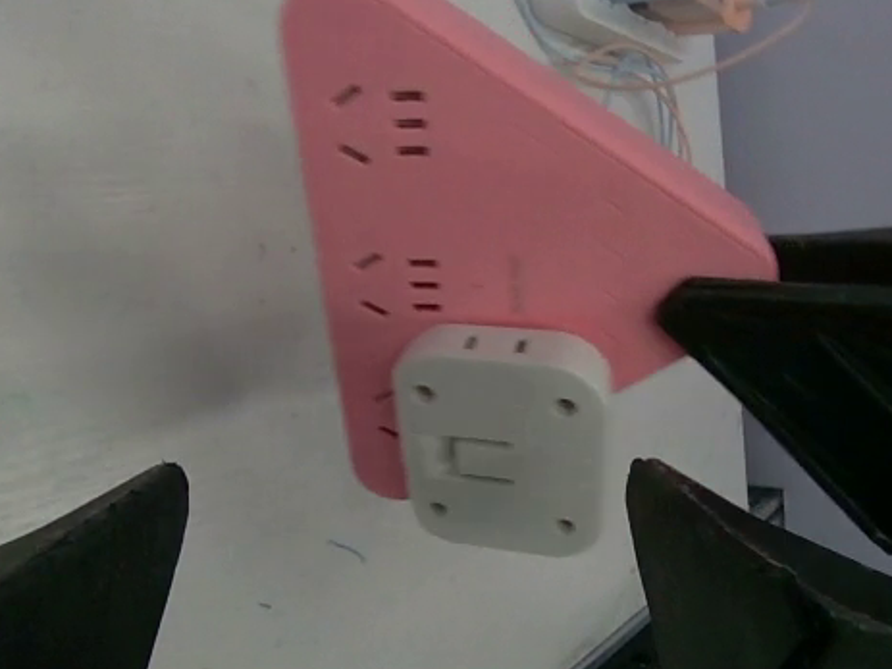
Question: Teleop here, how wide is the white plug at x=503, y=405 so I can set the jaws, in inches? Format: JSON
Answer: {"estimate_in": 2}

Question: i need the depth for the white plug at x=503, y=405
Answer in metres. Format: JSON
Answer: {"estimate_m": 0.18}

